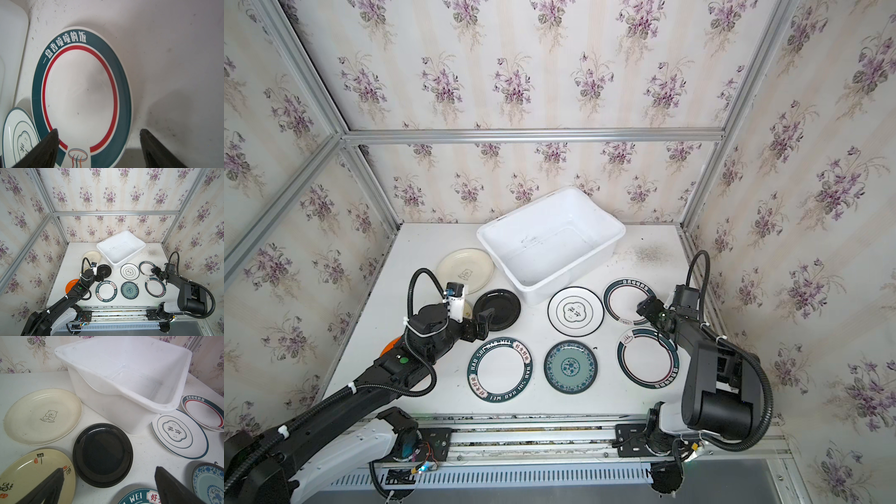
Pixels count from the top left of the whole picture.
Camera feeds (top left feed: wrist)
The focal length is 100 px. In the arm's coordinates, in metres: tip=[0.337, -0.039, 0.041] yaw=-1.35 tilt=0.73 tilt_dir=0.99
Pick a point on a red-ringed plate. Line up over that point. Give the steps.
Red-ringed plate: at (81, 88)
Where the gripper would land: (110, 122)
Error right in the image ≈ -0.047 m
Error up in the image ≈ 0.035 m
Image right, in the arm's axes = (cos(yaw), sin(yaw)) = (cos(-1.35), sin(-1.35)) = (0.219, -0.976)
Image up, in the arm's axes = (-sin(yaw), cos(yaw)) = (0.976, 0.219)
Move = error right · image right + error up · image up = -0.047 · (0.219, -0.976) + 0.035 · (0.976, 0.219) = (0.024, 0.054) m
New position = tip + move = (0.337, -0.039) + (0.024, 0.054) = (0.361, 0.015) m
Length of the move = √(0.024² + 0.054²) = 0.059 m
Lined up already (within 0.02 m)? 0.059 ≥ 0.02, so no
